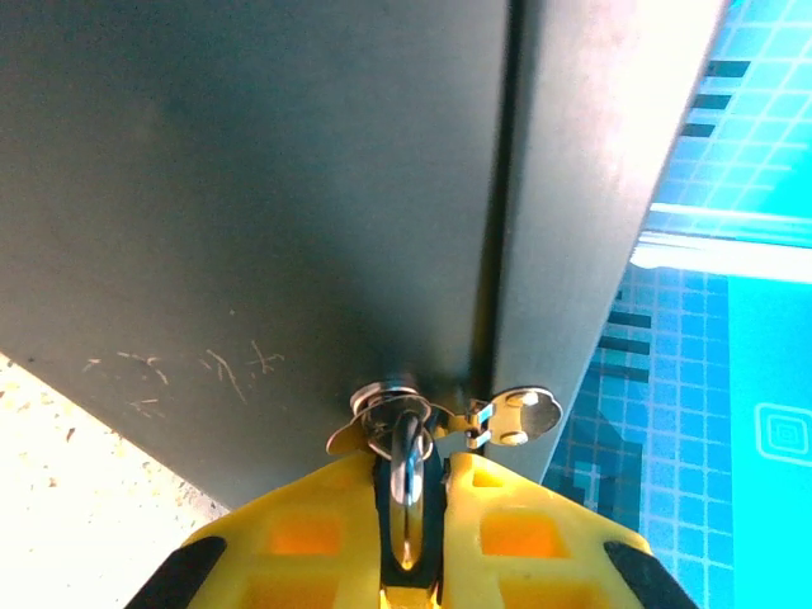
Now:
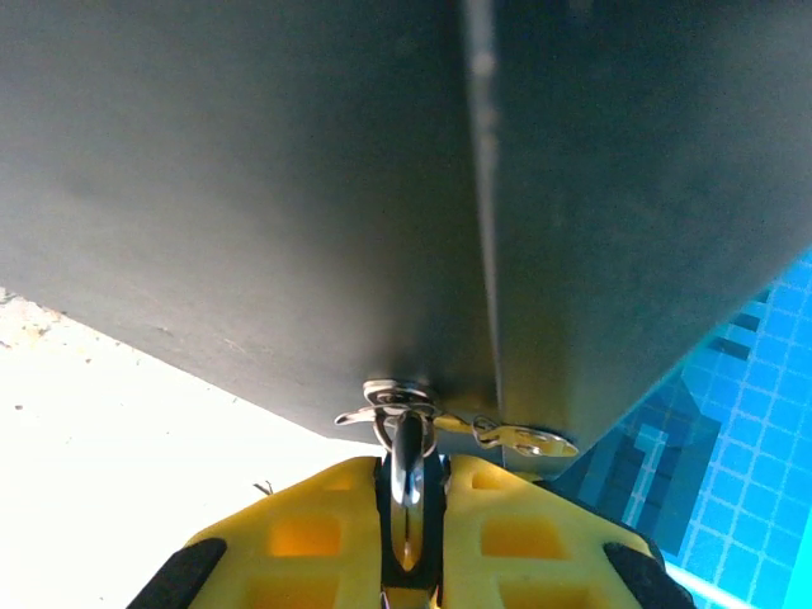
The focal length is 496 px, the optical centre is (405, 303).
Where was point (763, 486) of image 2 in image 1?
[690, 495]
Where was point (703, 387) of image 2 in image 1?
[619, 415]
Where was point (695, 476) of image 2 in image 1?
[633, 500]
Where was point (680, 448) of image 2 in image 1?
[613, 477]
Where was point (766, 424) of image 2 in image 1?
[679, 436]
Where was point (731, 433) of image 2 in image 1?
[652, 452]
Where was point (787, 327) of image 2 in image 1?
[673, 347]
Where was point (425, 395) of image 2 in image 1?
moved
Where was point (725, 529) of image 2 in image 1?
[670, 545]
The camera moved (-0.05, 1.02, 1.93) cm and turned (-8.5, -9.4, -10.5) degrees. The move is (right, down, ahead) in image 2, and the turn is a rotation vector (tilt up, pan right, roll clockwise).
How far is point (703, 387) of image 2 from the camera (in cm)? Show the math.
Match in image 1: (619, 415)
Lens distortion: small
Without the rotation = (619, 415) rotated by (8.5, 9.4, 10.5) degrees = (696, 393)
Disparity in x = 696 - 703 = -7 px, too small to triangulate
Depth ≈ 65.1 cm
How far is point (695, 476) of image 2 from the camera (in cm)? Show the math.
Match in image 1: (633, 500)
Lens distortion: small
Without the rotation = (633, 500) rotated by (8.5, 9.4, 10.5) degrees = (688, 478)
Disparity in x = 688 - 695 = -7 px, too small to triangulate
Depth ≈ 61.8 cm
